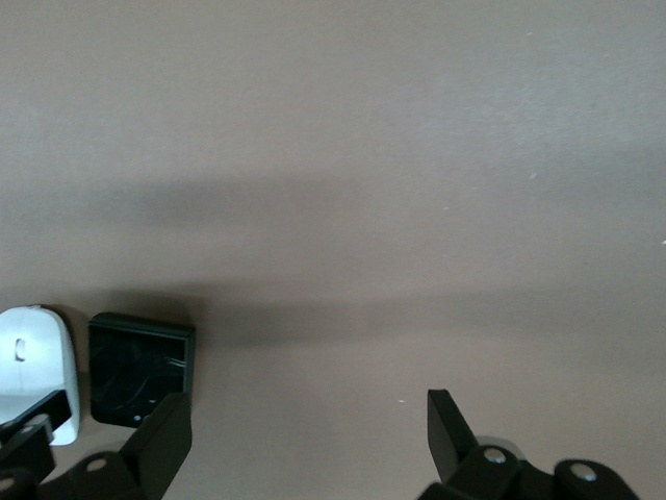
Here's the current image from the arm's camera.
Query: How far am I from the mouse, measured at the fingertips, in centimeters? A rough figure will do. Answer in JSON.
Result: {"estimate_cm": 23}
